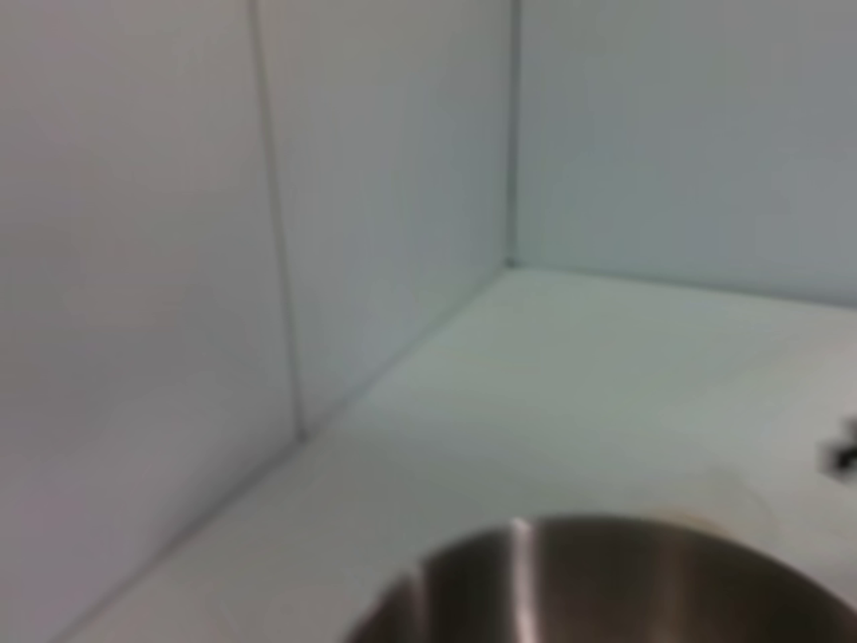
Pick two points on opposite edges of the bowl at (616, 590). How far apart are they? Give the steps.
Real span ≈ 17.7 cm
Edges: (399, 579), (810, 579)
Apparent span = 810 - 399 = 411 px
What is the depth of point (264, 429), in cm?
58.8
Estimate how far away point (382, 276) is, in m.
0.692
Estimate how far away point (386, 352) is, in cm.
72.5
